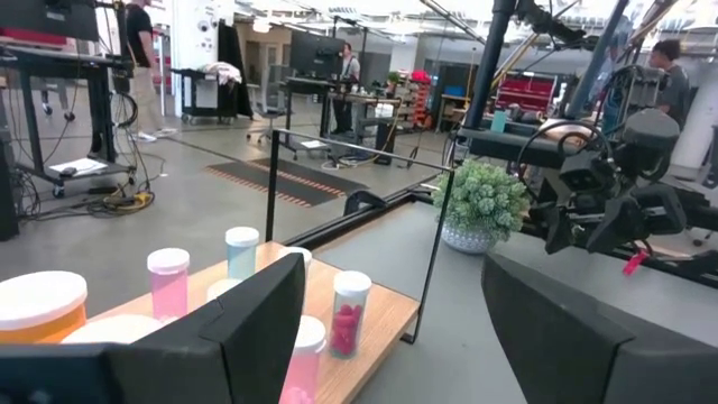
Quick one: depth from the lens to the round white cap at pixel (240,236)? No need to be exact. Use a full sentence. The distance from the camera to the round white cap at pixel (240,236) comes out to 35 cm.
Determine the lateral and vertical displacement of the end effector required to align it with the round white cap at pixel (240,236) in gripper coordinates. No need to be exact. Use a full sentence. It's 13 cm left and 9 cm down in the gripper's frame.
